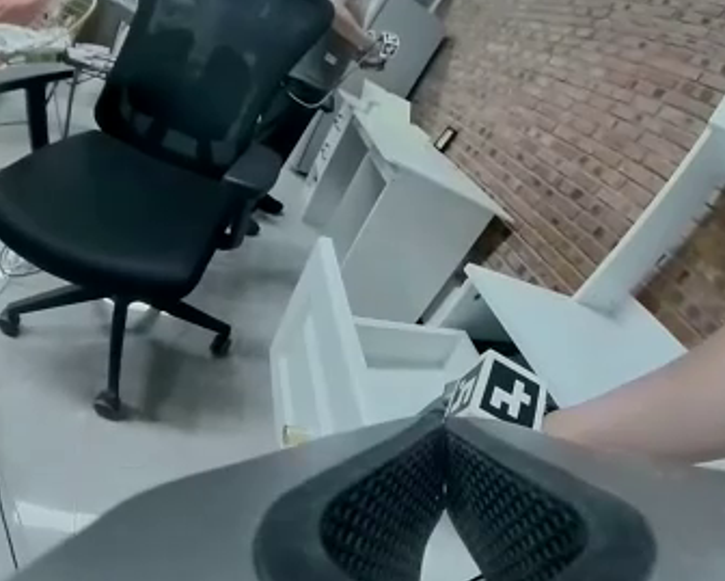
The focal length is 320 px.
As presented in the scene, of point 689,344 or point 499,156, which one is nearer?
point 689,344

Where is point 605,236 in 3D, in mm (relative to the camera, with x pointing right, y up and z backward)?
(780, 167, -856)

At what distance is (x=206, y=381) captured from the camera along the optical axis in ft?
3.193

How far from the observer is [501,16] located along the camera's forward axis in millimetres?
1474

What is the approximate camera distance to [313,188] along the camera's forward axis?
6.076 feet

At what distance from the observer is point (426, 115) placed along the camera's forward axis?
200.1cm

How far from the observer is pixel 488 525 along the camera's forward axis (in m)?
0.081

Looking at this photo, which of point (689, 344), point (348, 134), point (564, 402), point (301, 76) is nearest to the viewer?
point (564, 402)

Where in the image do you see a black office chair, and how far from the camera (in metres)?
[165,128], 0.780 metres

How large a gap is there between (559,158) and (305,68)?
1091mm

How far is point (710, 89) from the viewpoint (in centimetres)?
52.4

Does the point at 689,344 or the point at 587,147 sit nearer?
the point at 689,344

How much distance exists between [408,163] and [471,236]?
0.393 m

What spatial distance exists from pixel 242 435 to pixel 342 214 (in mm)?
910

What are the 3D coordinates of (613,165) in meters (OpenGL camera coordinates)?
(0.840, 0.424, -0.841)

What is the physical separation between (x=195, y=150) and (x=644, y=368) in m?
1.233

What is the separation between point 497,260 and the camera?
4.173 feet

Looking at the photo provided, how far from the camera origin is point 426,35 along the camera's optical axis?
1.910m
